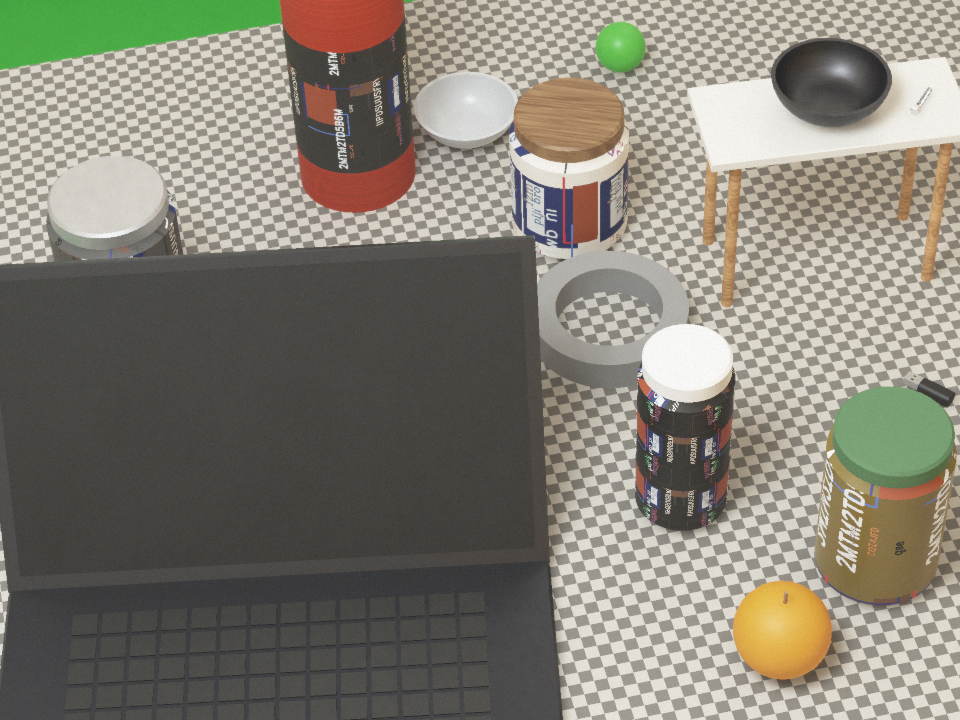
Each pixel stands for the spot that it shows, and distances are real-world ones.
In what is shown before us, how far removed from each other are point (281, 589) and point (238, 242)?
13.30 inches

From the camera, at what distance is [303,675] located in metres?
1.480

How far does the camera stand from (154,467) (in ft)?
4.958

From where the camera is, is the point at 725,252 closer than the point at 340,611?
No

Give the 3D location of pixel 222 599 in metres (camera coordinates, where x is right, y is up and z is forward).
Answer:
(-0.165, -0.154, 1.523)

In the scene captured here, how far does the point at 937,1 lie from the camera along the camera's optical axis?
192.9 centimetres

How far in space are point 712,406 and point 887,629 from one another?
0.185 meters

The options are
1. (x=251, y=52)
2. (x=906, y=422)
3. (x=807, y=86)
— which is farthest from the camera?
(x=251, y=52)

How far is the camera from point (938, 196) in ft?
5.420

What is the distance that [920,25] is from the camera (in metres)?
1.909

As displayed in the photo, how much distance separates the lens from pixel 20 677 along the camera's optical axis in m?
1.487

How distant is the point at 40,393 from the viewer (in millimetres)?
1495

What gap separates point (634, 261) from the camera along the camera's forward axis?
1.703 m

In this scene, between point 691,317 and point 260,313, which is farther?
point 691,317

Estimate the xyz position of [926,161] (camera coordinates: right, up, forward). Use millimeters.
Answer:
(339, 151, 1800)

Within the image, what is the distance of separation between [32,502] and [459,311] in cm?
30.1

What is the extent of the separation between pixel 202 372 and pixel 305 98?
299 millimetres
